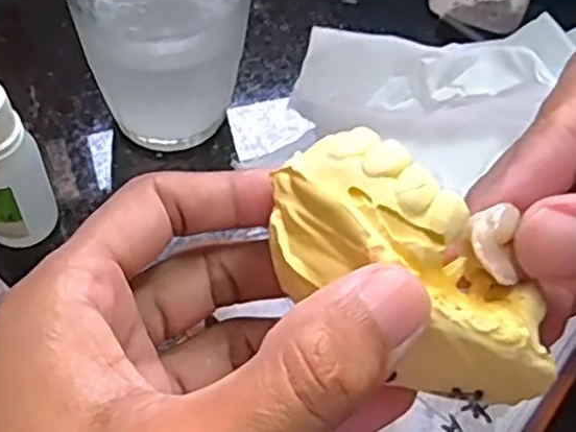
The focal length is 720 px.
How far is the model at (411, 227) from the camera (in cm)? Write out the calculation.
Opposite edges: (282, 166), (543, 394)
True size ≈ 7.0 cm
Size in the image = √((543 − 282)² + (394 − 166)²) = 347 px
Distance from the camera = focal length × true size ÷ size in the image = 720 × 7.0 ÷ 347 = 14.5 cm
